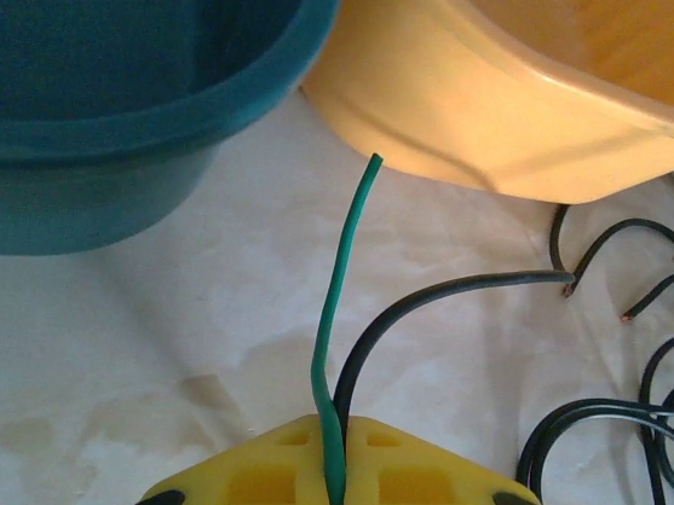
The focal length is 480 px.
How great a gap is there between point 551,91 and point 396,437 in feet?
0.248

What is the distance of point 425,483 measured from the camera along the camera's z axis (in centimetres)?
7.2

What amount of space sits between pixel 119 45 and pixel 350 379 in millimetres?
109

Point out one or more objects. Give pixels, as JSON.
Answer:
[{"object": "black cable", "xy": [461, 285]}, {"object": "green cable", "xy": [339, 274]}]

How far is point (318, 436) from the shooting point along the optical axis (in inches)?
3.16

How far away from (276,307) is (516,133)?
76 mm

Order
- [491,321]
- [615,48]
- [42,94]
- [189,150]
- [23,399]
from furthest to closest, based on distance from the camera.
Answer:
[615,48], [491,321], [42,94], [23,399], [189,150]

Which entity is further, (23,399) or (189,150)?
(23,399)

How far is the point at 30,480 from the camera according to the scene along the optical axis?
0.092 meters

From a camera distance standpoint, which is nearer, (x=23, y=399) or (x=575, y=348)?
(x=23, y=399)

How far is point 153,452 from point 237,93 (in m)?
0.080

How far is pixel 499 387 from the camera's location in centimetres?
14.7

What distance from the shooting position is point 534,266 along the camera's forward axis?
0.561ft

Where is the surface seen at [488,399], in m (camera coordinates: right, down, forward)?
(0.046, 0.045, 0.143)

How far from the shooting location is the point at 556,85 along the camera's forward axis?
98 mm

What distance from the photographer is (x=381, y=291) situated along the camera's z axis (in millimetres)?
141

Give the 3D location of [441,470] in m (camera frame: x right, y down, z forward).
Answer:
(0.016, 0.033, 0.070)

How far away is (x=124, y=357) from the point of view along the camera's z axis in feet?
0.349
